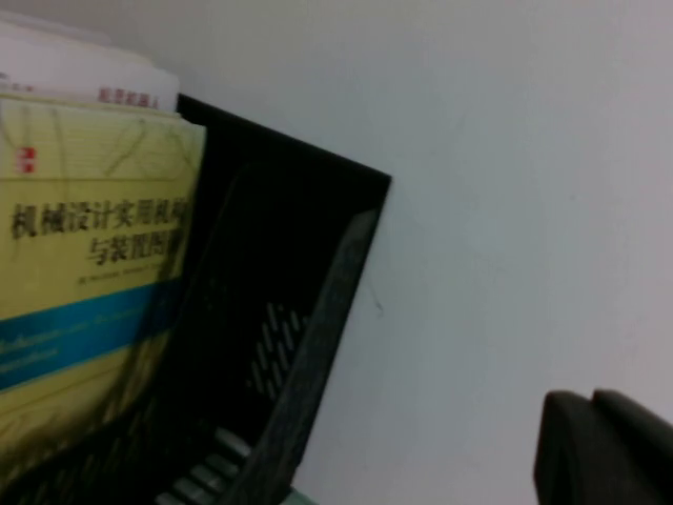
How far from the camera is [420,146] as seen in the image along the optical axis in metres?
0.460

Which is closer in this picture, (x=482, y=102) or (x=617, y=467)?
(x=617, y=467)

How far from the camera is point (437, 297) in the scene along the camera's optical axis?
46.8cm

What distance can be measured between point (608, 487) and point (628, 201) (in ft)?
1.208

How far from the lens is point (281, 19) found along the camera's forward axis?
0.489 meters

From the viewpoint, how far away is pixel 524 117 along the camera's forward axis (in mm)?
427

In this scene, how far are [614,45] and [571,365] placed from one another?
0.210 m

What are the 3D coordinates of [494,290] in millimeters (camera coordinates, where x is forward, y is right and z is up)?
(451, 118, -22)

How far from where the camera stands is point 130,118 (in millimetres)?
397

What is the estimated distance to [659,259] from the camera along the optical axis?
40.6 cm

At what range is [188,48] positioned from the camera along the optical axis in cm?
51.8

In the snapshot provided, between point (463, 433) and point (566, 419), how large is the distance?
0.394 metres

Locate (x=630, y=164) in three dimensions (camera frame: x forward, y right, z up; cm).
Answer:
(40.5, 19.1, 6.0)

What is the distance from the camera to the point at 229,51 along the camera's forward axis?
505 millimetres

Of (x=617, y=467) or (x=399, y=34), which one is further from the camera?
(x=399, y=34)

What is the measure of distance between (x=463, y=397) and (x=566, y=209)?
0.154 meters

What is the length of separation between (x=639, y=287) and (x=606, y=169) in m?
0.079

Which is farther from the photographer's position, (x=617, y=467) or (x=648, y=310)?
(x=648, y=310)

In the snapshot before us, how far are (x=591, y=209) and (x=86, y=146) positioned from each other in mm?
318

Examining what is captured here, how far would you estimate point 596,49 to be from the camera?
0.404 m

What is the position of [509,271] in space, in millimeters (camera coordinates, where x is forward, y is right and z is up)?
(445, 127, -8)
